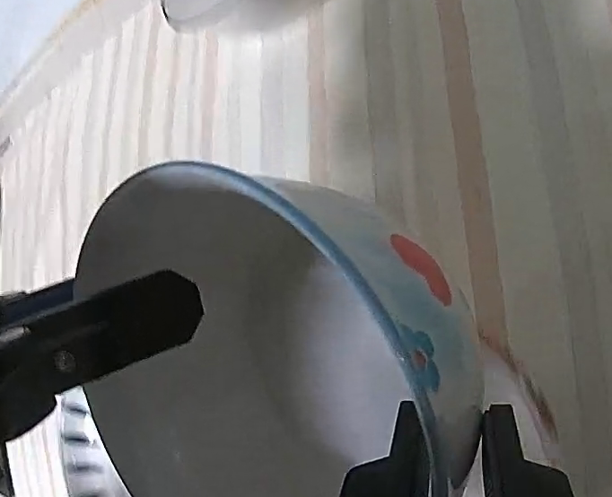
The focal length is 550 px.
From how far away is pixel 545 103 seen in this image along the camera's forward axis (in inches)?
8.44

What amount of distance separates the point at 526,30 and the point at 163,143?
261 mm

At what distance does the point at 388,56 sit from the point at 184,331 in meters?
0.18

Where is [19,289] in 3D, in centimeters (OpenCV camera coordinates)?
(-32.3, 4.0, 56.6)

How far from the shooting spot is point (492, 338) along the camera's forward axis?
217mm

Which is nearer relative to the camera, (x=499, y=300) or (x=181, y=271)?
(x=181, y=271)

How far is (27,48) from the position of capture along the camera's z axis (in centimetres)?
50.8

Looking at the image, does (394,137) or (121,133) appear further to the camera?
(121,133)

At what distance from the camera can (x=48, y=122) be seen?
564mm

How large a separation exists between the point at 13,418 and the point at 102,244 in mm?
59

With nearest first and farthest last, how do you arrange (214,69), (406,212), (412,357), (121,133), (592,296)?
(412,357)
(592,296)
(406,212)
(214,69)
(121,133)

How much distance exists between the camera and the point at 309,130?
300 mm

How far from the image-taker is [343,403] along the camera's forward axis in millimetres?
167

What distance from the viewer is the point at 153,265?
0.16m

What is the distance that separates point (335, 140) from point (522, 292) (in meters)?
0.13

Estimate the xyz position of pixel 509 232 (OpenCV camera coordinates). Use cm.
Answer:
(8.2, -0.7, 21.8)

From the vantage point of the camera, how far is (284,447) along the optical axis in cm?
17.4

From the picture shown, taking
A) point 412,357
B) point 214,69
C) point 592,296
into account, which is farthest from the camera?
point 214,69

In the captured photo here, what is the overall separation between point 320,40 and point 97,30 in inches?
11.33

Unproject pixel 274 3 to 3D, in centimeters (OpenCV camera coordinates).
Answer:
(-2.4, -13.4, 29.1)

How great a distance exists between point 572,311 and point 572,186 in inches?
1.98

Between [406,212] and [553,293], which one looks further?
[406,212]

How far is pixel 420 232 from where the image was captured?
0.806 ft
